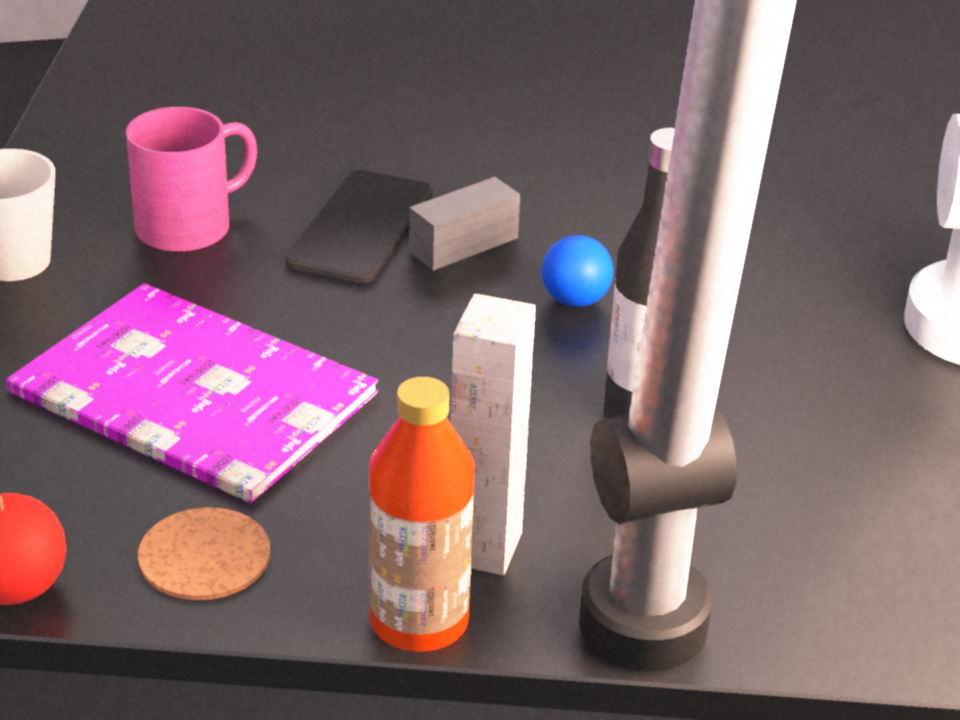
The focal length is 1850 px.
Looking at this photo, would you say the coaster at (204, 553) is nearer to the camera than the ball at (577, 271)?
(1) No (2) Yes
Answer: (2)
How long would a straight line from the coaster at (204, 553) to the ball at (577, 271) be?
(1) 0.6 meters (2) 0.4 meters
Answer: (2)
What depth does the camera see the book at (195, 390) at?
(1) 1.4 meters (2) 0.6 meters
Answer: (1)
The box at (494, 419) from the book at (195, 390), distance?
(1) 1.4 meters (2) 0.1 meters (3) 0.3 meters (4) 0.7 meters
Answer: (3)
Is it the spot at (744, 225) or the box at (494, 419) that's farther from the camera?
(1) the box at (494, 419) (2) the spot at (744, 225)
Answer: (1)
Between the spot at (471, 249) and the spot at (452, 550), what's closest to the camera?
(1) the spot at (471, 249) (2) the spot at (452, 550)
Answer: (2)
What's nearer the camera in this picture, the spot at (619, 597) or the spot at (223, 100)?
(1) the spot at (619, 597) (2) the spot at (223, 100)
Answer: (1)
